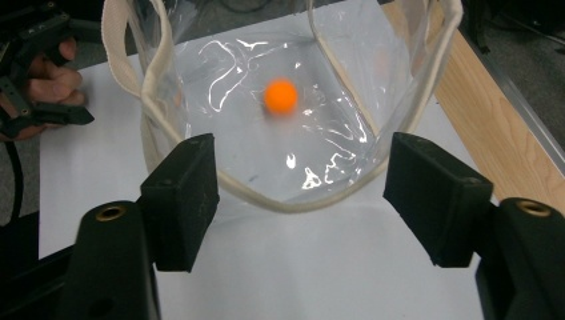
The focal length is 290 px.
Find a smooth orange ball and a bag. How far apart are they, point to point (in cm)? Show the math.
Smooth orange ball: at (281, 94), depth ≈ 35.1 cm
Bag: at (299, 158), depth ≈ 34.0 cm
Difference in the image plane ≈ 8.0 cm
Depth difference = 35.1 - 34.0 = 1.1 cm
Total distance = √(difference in the image plane² + depth difference²) = √(8.0² + 1.1²) = 8.1 cm
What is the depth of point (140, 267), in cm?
5.4
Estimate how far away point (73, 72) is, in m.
0.33
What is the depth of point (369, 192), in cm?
32.3
